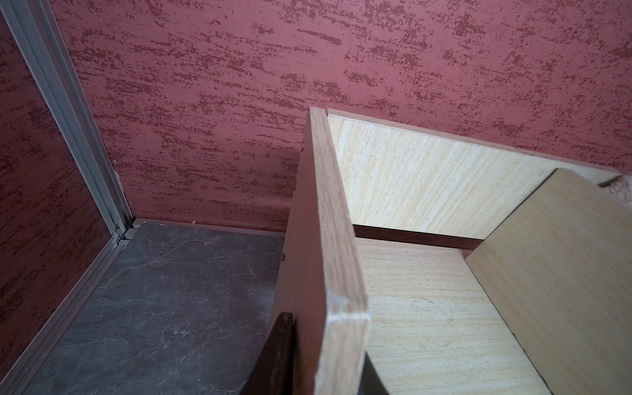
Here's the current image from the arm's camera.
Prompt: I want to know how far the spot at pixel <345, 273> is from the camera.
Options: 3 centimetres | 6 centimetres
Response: 6 centimetres

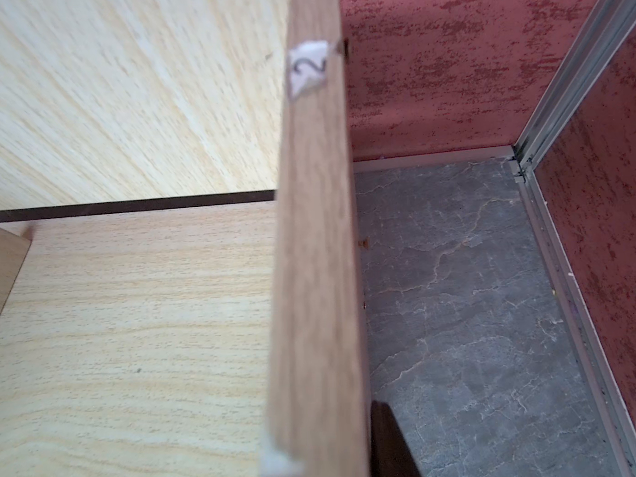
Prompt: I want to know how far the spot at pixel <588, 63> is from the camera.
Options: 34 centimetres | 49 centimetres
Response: 34 centimetres

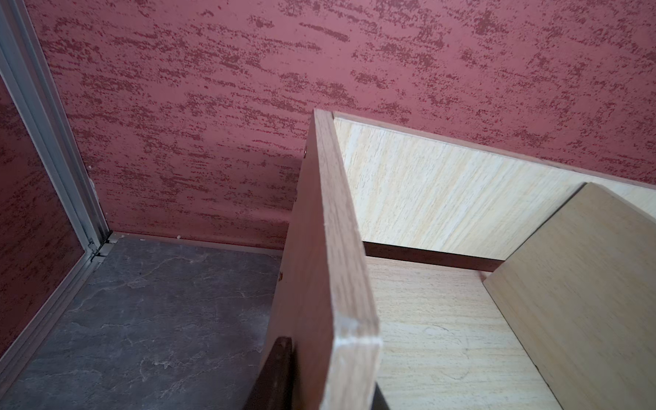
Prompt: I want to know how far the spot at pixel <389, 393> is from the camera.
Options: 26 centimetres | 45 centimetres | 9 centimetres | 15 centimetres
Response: 15 centimetres

